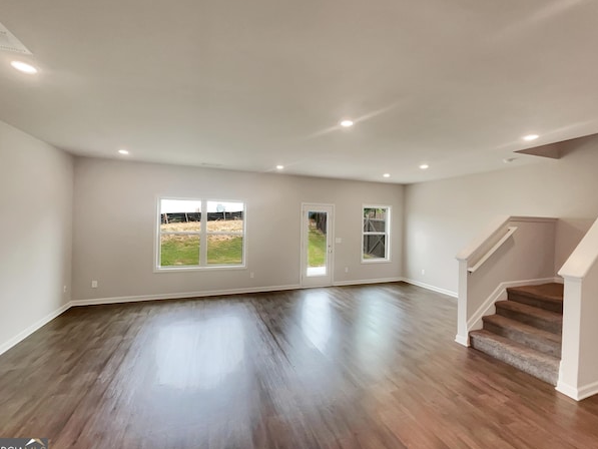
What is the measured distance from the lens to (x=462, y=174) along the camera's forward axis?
19.2 feet

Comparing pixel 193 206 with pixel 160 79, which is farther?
pixel 193 206

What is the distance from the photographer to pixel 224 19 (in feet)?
4.65

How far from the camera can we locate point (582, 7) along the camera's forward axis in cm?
130

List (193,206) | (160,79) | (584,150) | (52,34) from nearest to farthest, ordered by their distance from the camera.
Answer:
1. (52,34)
2. (160,79)
3. (584,150)
4. (193,206)

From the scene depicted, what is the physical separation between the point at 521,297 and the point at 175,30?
194 inches

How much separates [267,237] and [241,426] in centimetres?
427

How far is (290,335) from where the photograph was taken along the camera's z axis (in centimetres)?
373

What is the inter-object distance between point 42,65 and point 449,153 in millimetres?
4652

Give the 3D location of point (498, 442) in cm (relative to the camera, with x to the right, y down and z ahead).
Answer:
(142, 155, 195)

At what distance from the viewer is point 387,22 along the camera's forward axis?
1426 mm

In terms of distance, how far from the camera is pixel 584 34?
1493 mm

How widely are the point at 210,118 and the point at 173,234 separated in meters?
3.34

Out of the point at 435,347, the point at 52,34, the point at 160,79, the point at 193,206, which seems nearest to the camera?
the point at 52,34

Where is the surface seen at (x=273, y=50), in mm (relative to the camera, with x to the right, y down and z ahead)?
(-160, -1096, 1684)

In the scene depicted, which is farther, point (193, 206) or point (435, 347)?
point (193, 206)

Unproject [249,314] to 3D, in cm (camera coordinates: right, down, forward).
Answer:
(-83, 151, 456)

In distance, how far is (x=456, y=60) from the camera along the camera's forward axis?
176 centimetres

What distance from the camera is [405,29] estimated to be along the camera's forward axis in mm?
1477

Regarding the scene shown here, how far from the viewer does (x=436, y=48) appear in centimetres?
163

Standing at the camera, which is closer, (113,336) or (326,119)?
(326,119)

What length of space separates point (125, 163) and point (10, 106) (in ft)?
8.08

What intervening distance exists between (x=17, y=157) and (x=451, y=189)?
7.48 metres
